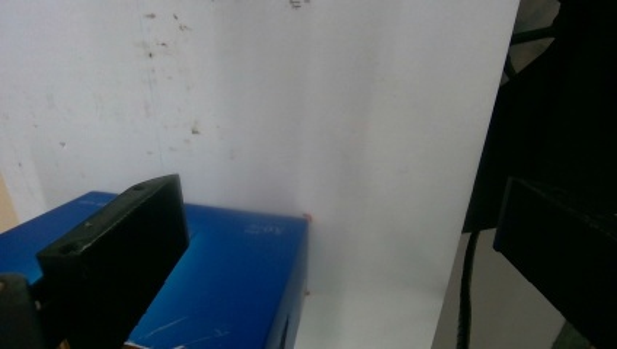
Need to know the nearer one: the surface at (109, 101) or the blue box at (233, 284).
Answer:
the blue box at (233, 284)
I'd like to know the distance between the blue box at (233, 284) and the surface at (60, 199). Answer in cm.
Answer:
27.4 centimeters
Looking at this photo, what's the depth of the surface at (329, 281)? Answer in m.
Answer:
0.335 meters
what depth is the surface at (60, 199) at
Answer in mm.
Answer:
357 millimeters
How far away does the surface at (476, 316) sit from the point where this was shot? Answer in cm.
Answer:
108.2 centimeters
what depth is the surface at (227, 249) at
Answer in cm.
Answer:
25.6 centimeters
